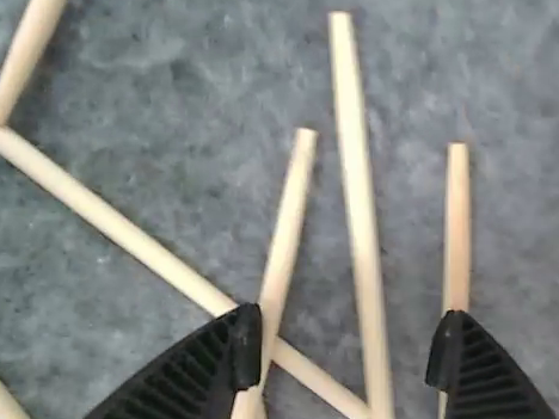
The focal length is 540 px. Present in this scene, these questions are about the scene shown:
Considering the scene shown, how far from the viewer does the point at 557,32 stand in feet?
0.371

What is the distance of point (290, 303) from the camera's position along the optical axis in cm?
12.8

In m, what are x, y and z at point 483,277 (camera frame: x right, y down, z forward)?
(0.048, 0.016, 0.125)

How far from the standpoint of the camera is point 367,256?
4.83 inches

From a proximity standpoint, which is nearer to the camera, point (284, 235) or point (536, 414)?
point (536, 414)

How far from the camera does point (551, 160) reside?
0.119 m

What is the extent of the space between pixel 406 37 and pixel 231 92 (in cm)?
3.9

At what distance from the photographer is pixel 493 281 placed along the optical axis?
12.6 centimetres

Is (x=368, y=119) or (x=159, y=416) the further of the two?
(x=368, y=119)

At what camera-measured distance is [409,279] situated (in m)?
0.126

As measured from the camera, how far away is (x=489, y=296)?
127 millimetres

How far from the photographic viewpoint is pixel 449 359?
0.106 metres

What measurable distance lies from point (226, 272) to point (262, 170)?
2.6cm

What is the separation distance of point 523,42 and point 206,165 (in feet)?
0.239

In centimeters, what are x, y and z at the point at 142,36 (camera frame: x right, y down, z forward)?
(-2.8, -3.6, 11.5)

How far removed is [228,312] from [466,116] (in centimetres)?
6.7

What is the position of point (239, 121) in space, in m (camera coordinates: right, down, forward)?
(-0.009, -0.019, 0.119)

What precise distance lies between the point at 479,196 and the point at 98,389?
103mm

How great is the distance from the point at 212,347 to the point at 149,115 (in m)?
0.051

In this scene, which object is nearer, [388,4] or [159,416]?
[159,416]

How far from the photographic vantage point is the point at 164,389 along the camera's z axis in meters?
0.099
